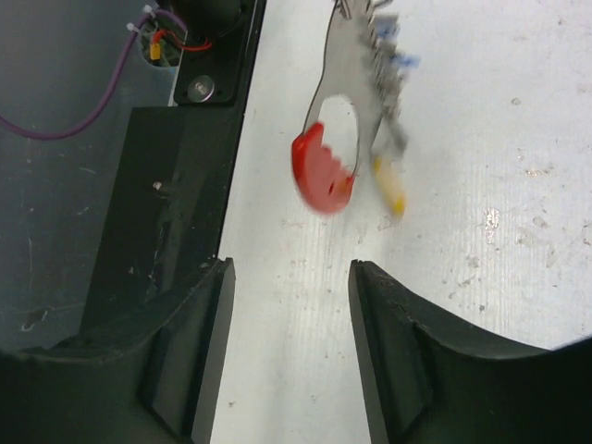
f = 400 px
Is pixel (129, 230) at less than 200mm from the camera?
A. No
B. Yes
A. No
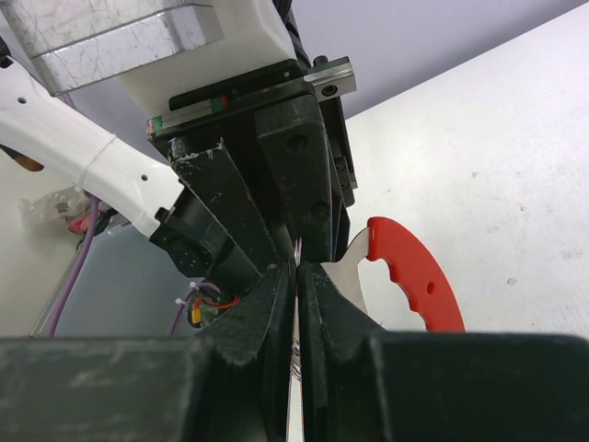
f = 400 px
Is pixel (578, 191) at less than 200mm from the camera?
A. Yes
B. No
B. No
